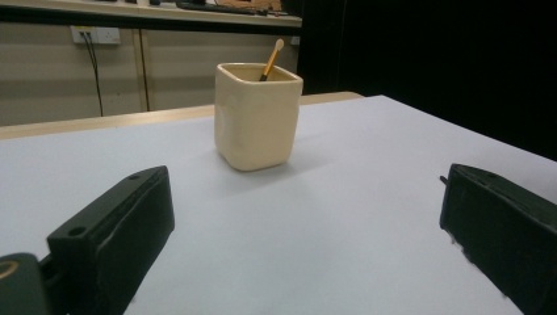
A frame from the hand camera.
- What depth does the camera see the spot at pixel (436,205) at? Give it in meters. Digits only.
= 0.326
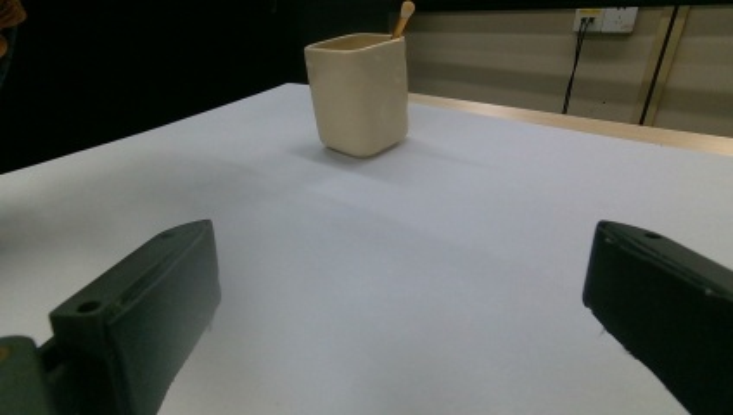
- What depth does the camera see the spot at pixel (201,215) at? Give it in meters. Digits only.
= 0.332
